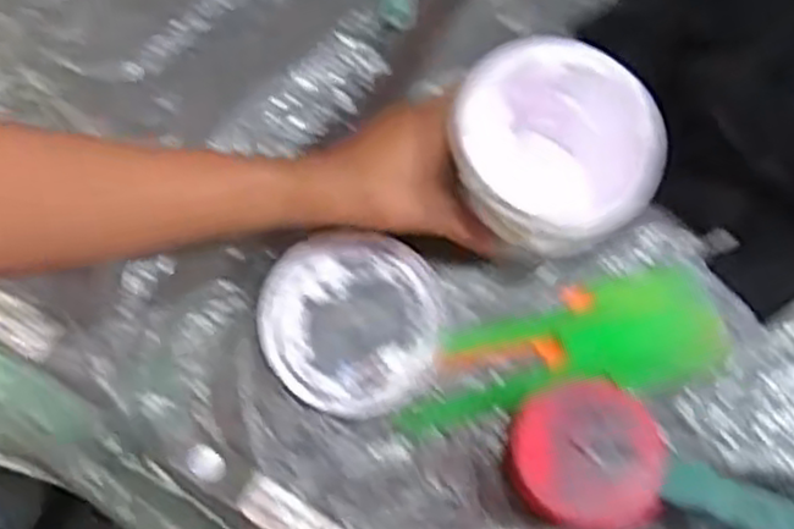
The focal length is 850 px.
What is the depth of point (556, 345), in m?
0.61
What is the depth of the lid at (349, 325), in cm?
61.3
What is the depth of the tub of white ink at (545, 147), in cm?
59.8
